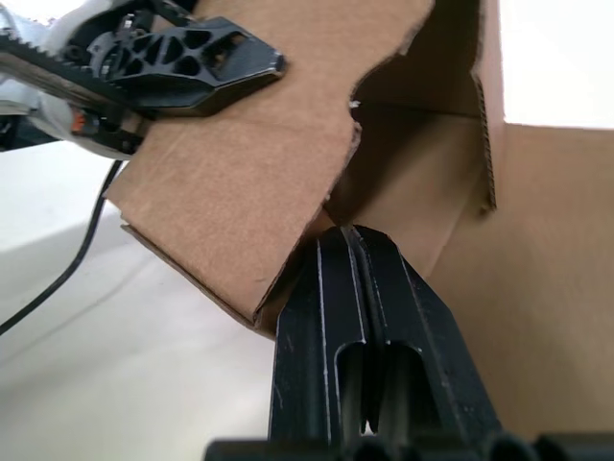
How long would a straight line from point <204, 148> to point <484, 230> be (cm)? Just the number.

8.4

Depth estimate for point <58, 37>, please. (Unit: cm) Just the number.

13.1

Tell me which of point <204, 148> and point <434, 296> is more distant from the lens.

point <204, 148>

Give me the depth of point <484, 230>. (Unit: cm) Just the number.

10.8

Can you tell how far point <250, 84> is from the camera (cm)? Just the number.

10.0

I want to know how far point <281, 244> is from the camera. (Unit: cm) Just the number.

7.7

Where along the depth axis is point <234, 151>, counting from the camera (cm)? Just the number.

9.7

Tell me how far it is between point <58, 37> and point <281, 244>. (Unit: cm) Just the number.

11.9

